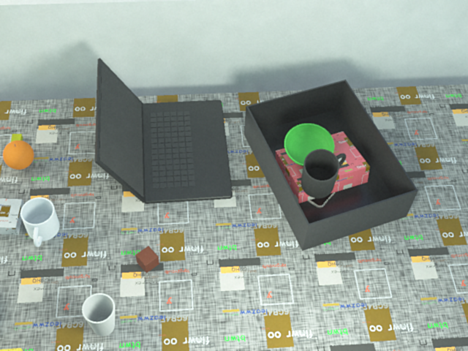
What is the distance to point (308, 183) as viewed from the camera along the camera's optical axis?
1.623 metres

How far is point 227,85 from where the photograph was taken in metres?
2.067

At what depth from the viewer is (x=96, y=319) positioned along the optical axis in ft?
5.113

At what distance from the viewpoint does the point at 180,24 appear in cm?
185.4

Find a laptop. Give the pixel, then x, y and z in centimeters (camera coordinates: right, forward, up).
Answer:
(161, 144), at (-20.1, 185.8, 8.6)

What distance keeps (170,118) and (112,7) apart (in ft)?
1.120

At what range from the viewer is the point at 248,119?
182.4cm

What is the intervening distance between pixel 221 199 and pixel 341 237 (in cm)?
32.4

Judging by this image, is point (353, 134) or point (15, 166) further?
point (353, 134)

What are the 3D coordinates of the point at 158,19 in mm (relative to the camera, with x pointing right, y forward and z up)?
(-206, 1833, 424)

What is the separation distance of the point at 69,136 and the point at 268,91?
62.5 centimetres

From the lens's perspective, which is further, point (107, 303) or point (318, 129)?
point (318, 129)

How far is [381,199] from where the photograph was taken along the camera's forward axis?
1.789 m

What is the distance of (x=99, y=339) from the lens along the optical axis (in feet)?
5.042

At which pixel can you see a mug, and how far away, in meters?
(39,215), 1.721 meters

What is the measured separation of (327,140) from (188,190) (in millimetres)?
390

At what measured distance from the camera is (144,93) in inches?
81.23

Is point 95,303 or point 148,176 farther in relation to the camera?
point 148,176

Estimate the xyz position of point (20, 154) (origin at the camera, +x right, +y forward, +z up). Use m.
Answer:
(-0.555, 1.756, 0.054)
